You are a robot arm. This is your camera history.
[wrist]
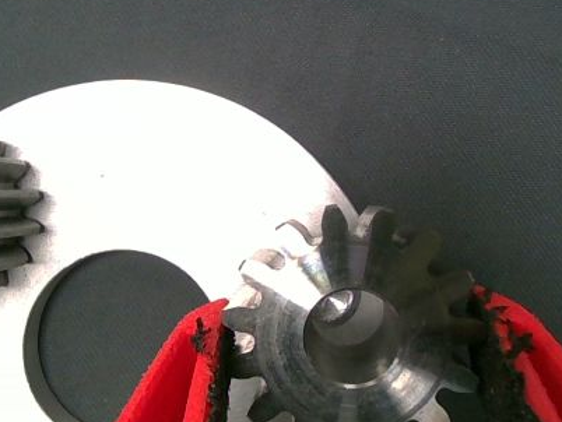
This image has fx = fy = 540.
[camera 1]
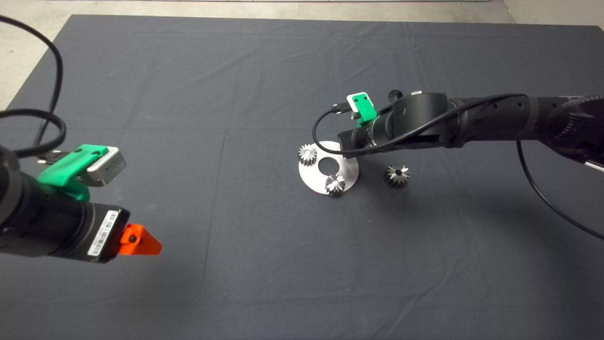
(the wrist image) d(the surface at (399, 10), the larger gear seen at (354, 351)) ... 9.9cm
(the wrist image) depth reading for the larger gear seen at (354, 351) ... 9.0cm
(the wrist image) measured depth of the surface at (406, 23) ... 14.6cm
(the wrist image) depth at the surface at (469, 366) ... 8.9cm
